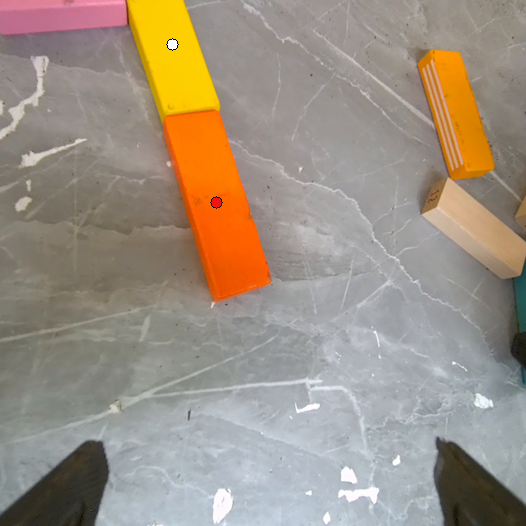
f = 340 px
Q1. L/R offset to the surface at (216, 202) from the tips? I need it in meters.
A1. Roughly 0.023 m left for the surface at (216, 202).

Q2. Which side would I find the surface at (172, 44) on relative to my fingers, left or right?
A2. I'd say left.

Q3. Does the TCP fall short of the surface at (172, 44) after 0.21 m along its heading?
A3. No

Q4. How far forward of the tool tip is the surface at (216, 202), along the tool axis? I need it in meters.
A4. Looks like 0.100 m.

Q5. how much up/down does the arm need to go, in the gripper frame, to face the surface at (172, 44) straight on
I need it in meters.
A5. Just 0.107 m up.

